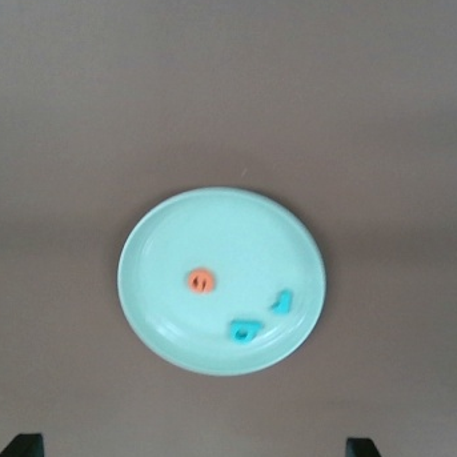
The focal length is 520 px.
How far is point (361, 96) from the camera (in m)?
0.436
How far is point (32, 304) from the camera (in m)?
0.547
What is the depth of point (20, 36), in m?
0.435
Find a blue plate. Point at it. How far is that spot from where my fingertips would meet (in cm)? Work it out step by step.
Where the fingertips would meet: at (199, 449), depth ≈ 16.4 cm
Blue plate: at (223, 272), depth ≈ 51.1 cm
Ahead = object depth − fingertip depth = 51.1 − 16.4 = 34.7 cm
Right of the fingertips ≈ 0.0 cm
Down from the fingertips ≈ -4.9 cm
Total distance = √(ahead² + right² + down²) = √(34.7² + 0.0² + (-4.9)²) = 35.0 cm
